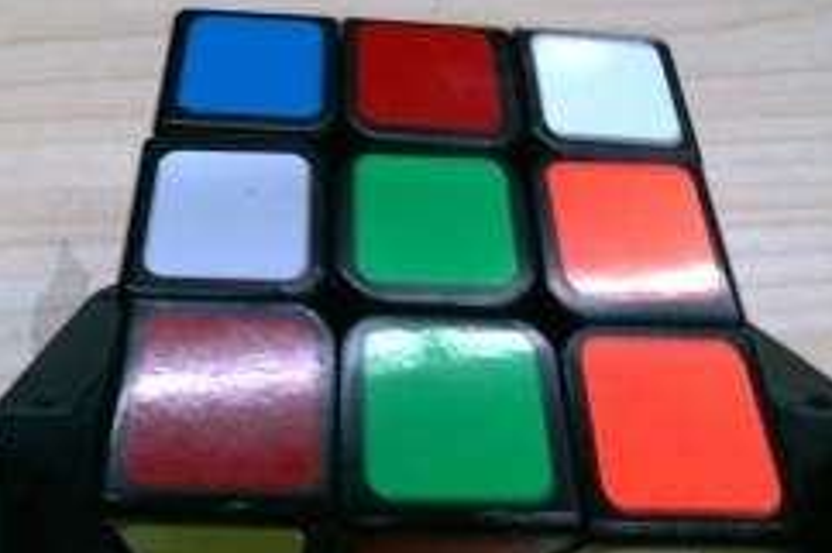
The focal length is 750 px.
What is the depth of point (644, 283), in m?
0.06
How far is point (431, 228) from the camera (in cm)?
6.3
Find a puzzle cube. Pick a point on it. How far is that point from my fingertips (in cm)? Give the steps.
Where the fingertips would meet: at (396, 341), depth ≈ 11.4 cm
Puzzle cube: at (438, 266), depth ≈ 6.1 cm
Forward = object depth − fingertip depth = 6.1 − 11.4 = -5.3 cm
Right of the fingertips ≈ -0.1 cm
Down from the fingertips ≈ -1.0 cm
Distance = √(forward² + right² + down²) = √((-5.3)² + (-0.1)² + (-1.0)²) = 5.4 cm
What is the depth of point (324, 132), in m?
0.07
